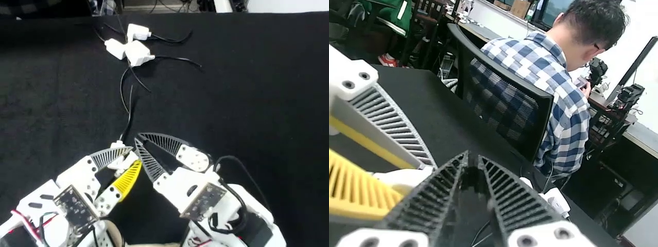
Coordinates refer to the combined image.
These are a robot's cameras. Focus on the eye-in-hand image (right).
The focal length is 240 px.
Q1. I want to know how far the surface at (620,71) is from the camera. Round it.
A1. ~143 cm

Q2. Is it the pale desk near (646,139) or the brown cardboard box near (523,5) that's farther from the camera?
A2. The brown cardboard box

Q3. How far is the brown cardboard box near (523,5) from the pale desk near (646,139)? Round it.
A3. ~139 cm

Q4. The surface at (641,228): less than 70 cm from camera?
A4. No

